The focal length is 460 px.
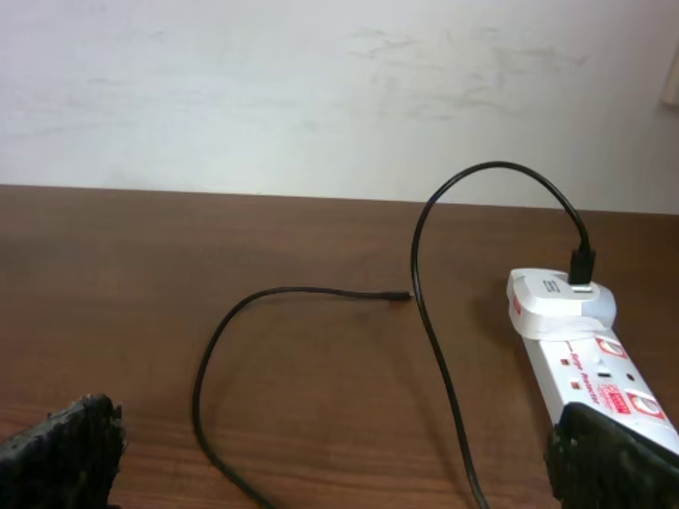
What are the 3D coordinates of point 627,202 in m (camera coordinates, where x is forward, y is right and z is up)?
(0.593, 0.374, 0.067)

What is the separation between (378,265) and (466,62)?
0.260 metres

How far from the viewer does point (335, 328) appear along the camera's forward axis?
38.6 centimetres

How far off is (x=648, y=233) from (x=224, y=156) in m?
0.538

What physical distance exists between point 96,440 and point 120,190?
622 mm

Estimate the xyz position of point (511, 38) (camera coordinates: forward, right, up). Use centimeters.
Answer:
(51.1, 19.2, 24.2)

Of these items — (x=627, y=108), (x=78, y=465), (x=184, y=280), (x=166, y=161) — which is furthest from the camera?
(x=166, y=161)

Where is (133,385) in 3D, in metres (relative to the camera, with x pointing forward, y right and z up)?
(0.328, -0.147, -0.094)

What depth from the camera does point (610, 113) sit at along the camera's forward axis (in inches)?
21.30

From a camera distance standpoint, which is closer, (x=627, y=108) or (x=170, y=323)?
(x=170, y=323)

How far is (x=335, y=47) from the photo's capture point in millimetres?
530

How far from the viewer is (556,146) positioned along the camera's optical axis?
1.854 ft

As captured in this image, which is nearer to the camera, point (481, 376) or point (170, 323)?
point (481, 376)

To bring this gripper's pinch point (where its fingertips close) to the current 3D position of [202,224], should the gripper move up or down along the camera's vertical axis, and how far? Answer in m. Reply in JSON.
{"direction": "up", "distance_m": 0.071}

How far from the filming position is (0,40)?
55.6cm

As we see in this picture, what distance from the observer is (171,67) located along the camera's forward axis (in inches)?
21.87

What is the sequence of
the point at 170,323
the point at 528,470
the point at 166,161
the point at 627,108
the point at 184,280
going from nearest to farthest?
the point at 528,470 → the point at 170,323 → the point at 184,280 → the point at 627,108 → the point at 166,161

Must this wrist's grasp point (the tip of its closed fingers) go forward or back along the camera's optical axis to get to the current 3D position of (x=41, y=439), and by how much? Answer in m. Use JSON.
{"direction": "back", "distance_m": 0.023}

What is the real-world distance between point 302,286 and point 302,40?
0.292 m

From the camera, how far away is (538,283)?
0.343 meters

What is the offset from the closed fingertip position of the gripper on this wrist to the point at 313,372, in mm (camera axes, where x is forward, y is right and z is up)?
(246, -19, -53)

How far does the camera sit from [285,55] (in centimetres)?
54.0

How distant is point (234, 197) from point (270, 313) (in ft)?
0.882

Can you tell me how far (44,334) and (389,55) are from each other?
450 millimetres

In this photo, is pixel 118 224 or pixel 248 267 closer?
pixel 248 267

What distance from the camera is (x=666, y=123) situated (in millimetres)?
540

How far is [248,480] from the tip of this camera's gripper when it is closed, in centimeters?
20.3
